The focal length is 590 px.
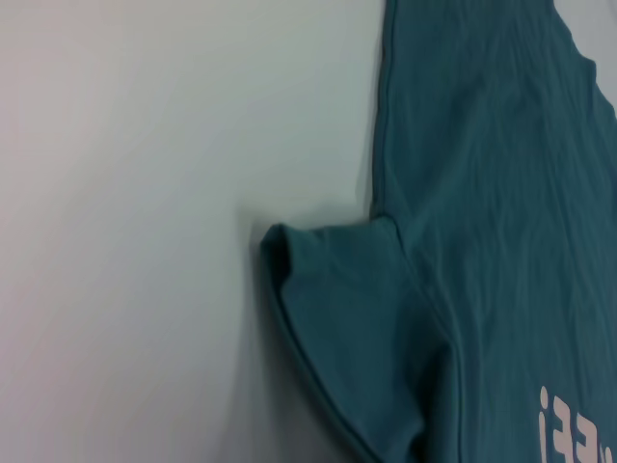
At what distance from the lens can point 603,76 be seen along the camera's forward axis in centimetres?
76.0

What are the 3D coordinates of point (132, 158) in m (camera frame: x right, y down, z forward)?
(-0.050, -0.023, 0.174)

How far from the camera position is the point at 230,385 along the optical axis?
182 mm

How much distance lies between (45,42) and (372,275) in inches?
5.95

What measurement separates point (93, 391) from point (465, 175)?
0.262m

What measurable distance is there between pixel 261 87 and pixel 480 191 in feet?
0.606

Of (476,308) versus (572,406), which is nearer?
(476,308)

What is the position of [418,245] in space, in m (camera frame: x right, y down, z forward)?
(0.055, 0.005, 0.275)

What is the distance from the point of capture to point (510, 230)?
38.2 centimetres

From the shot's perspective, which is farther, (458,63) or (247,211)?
(458,63)

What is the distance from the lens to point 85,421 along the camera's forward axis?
5.69 inches

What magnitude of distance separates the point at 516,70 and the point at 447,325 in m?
0.285

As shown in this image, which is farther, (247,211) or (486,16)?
(486,16)

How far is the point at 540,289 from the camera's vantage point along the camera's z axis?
395 mm

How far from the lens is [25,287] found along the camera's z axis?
0.464ft

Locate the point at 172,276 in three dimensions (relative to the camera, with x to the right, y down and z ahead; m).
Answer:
(-0.039, 0.012, 0.175)

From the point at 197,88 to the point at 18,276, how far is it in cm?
9.1

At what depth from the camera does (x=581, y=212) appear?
0.520 meters

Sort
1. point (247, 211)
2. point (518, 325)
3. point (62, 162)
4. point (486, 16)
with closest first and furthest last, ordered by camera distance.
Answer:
point (62, 162) → point (247, 211) → point (518, 325) → point (486, 16)

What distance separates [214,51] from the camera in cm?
21.3

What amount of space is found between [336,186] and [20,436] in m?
0.157

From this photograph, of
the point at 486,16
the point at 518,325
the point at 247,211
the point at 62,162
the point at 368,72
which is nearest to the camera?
the point at 62,162

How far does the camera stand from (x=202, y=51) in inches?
8.21
